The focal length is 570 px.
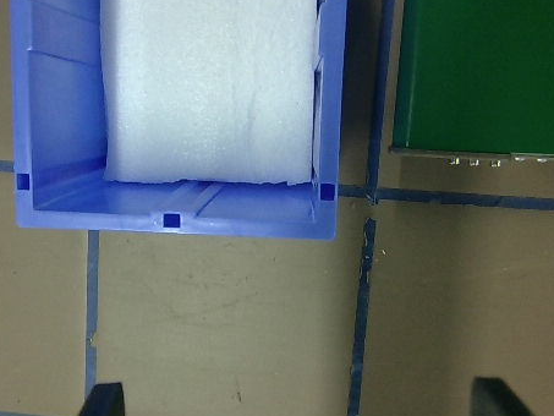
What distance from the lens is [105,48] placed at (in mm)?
432

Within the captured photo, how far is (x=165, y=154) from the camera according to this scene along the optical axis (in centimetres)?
44.3

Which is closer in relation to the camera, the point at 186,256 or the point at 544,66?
the point at 544,66

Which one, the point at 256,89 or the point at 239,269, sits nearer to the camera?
the point at 256,89

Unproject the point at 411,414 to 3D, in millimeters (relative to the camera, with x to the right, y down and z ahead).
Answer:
(118, 181, 512)

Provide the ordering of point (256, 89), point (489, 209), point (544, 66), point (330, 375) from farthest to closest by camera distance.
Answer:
point (330, 375) → point (489, 209) → point (256, 89) → point (544, 66)

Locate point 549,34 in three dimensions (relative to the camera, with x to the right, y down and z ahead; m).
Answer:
(0.181, -0.115, 0.381)

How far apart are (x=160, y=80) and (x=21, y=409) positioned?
33.8 cm

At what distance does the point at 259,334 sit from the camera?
0.50 meters

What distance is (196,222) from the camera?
34.4 cm

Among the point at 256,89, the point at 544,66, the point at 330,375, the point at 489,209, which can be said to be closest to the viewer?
the point at 544,66

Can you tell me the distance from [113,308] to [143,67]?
0.712 feet

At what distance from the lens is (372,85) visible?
0.46m

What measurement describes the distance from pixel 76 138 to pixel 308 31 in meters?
0.19

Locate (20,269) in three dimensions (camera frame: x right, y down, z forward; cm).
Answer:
(-23.2, 5.6, 50.4)

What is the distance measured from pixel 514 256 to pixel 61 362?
41.0 centimetres

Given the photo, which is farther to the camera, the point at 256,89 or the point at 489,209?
the point at 489,209

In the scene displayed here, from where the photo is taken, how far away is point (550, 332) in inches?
19.43

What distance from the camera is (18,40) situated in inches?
13.19

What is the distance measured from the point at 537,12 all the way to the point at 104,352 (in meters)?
0.44

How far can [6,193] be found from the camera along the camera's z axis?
1.615 ft

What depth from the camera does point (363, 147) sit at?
0.47 metres

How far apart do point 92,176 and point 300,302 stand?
0.674 ft
